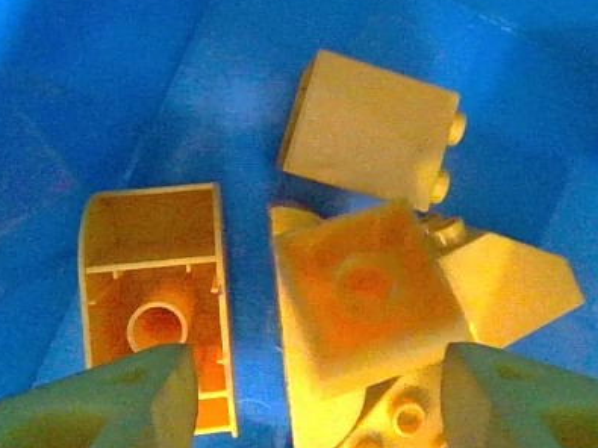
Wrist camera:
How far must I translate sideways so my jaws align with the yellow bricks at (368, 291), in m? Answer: Something like 0.01 m to the right.
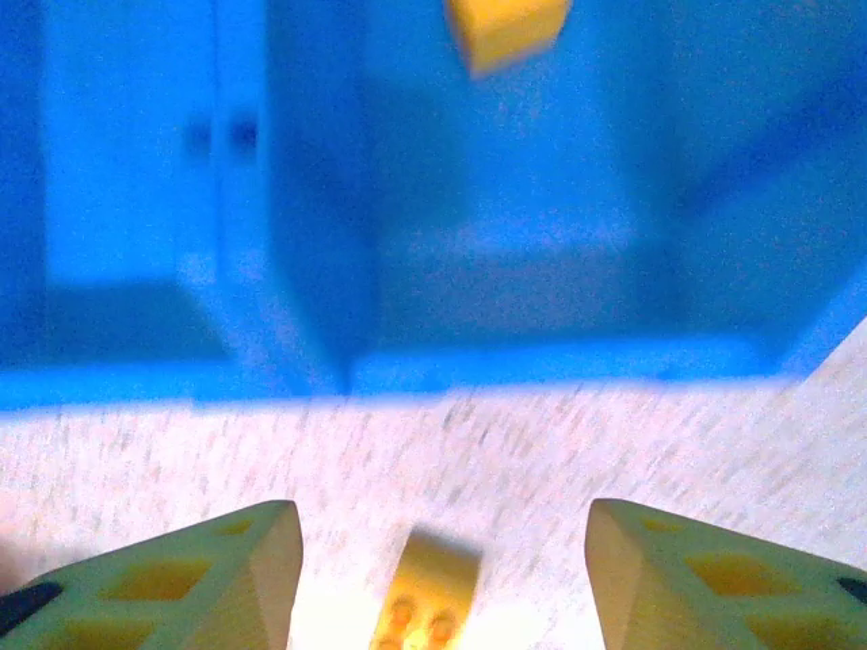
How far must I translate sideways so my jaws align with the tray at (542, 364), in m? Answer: Something like 0.03 m to the right.
